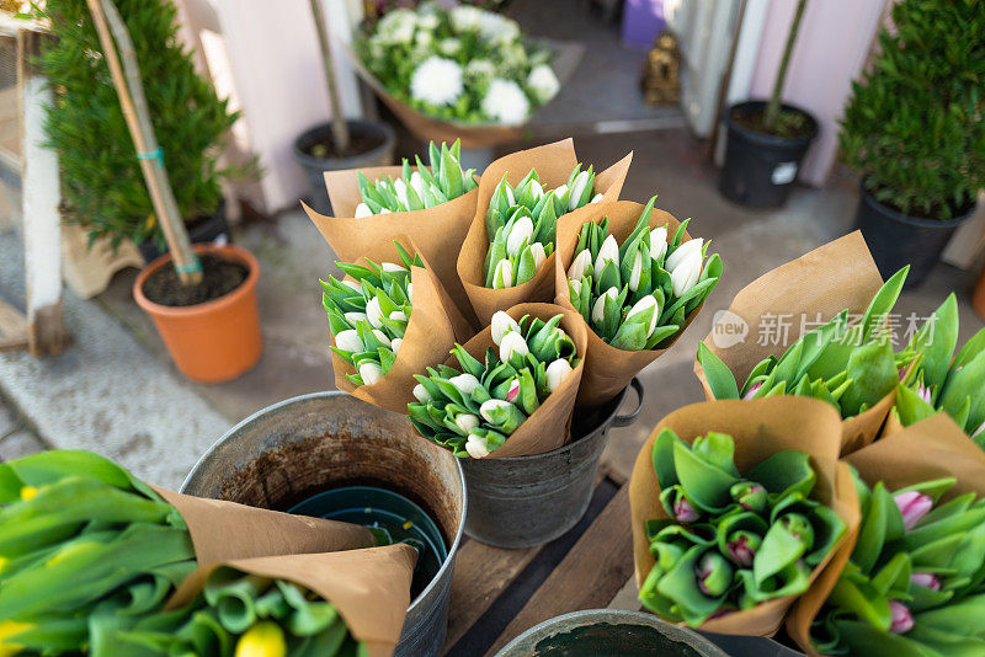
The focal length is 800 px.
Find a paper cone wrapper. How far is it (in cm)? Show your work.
Location: (750, 450)
Edges: (642, 583), (812, 399)
Span in the image = sqrt((812 - 642)**2 + (583 - 399)**2) = 251 px
True span ~ 16.8 cm
Distance = focal length * true span / span in the image = 800 * 16.8 / 251 = 53.5 cm
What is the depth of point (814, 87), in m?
2.233
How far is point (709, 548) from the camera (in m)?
0.531
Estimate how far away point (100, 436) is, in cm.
160.7
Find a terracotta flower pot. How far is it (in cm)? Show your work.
Location: (209, 322)
Edges: (195, 246), (229, 378)
Span in the image = sqrt((229 - 195)**2 + (378 - 246)**2) = 136 px
True span ~ 28.1 cm
Distance = focal length * true span / span in the image = 800 * 28.1 / 136 = 165.3 cm
